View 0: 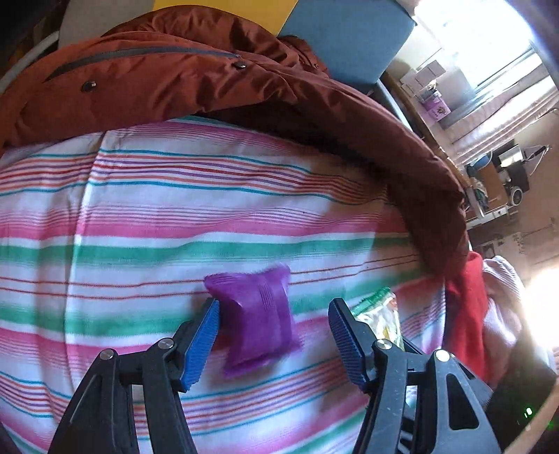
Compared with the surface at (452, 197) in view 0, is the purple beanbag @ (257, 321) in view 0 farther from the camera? No.
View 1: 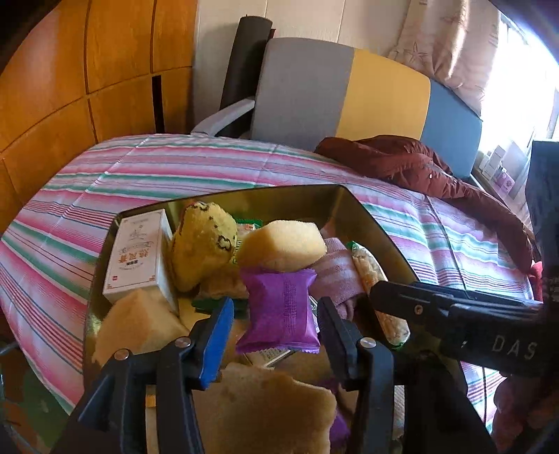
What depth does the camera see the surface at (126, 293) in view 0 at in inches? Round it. 4
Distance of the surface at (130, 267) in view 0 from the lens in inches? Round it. 4
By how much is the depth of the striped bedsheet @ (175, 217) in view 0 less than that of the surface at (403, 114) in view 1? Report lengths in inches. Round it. 21
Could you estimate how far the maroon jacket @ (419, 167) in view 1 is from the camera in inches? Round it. 13
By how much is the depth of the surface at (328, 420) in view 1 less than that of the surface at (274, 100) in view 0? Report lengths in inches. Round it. 3
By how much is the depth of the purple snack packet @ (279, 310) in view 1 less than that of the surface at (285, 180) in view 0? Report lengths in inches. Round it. 2
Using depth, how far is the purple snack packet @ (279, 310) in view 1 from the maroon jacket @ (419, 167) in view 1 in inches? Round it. 15
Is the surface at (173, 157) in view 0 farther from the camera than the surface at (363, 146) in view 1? No.
